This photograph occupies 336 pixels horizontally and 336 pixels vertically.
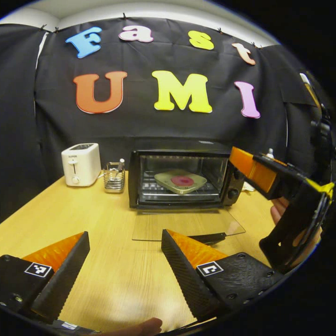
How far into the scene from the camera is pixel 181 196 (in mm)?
430

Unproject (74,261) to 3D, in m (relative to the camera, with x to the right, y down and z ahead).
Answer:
(-0.065, 0.084, 0.075)

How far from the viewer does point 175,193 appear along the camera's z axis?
1.425 ft

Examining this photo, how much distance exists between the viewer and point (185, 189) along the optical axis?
0.427 metres

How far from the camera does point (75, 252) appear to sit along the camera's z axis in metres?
0.081

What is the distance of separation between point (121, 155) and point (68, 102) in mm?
458

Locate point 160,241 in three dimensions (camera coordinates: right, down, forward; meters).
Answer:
(-0.007, 0.187, 0.303)

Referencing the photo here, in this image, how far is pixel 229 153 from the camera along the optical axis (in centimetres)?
38.7

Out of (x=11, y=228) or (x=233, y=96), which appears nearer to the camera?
(x=11, y=228)

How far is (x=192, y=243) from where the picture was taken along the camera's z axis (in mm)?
117

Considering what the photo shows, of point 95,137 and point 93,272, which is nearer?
point 93,272

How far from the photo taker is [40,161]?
2.113 ft

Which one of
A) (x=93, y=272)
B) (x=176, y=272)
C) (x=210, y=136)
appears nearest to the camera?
(x=176, y=272)

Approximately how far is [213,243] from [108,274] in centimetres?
22.2

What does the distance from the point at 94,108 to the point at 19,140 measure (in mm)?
479

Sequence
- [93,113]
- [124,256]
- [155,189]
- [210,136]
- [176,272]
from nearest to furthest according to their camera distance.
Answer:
[176,272] < [124,256] < [155,189] < [93,113] < [210,136]

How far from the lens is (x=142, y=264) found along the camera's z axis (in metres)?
0.228

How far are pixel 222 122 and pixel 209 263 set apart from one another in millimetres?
845

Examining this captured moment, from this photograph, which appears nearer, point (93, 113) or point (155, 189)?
point (155, 189)

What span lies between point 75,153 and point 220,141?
2.427 ft

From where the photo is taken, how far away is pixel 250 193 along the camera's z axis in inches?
21.68

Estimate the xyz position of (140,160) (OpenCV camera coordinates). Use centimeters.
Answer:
(-6.8, -2.1, 35.9)

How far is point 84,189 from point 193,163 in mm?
457
